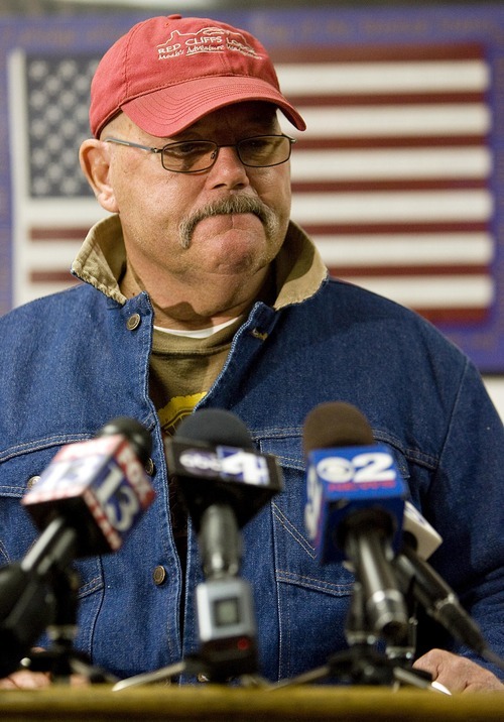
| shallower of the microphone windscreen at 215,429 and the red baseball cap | the microphone windscreen |
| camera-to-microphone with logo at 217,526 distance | 1.15 m |
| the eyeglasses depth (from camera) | 1.67 m |
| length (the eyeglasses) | 0.20 m |
